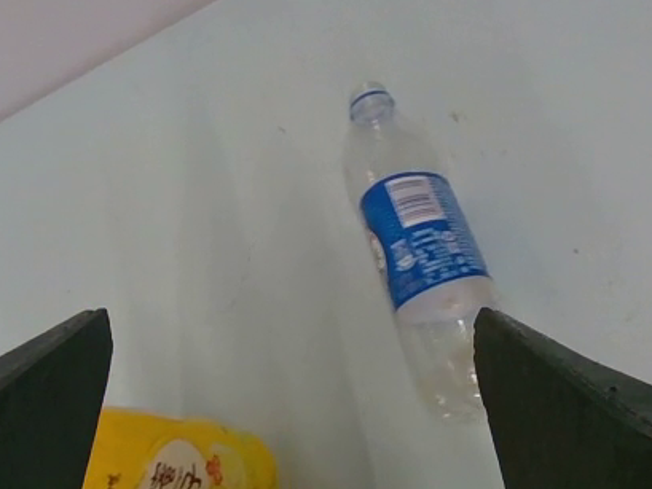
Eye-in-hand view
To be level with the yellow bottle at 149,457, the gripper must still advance 2.3 cm.
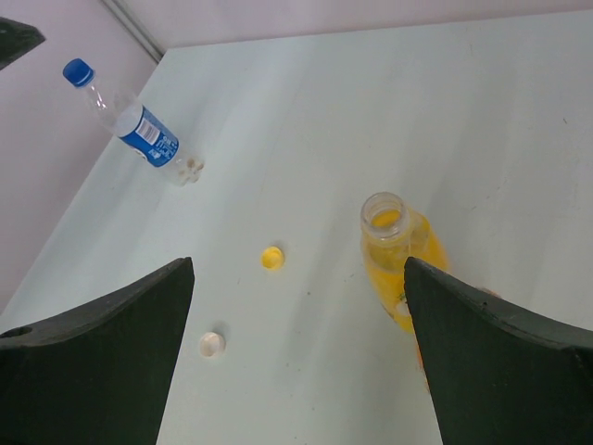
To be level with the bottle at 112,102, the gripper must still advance 33.9 cm.
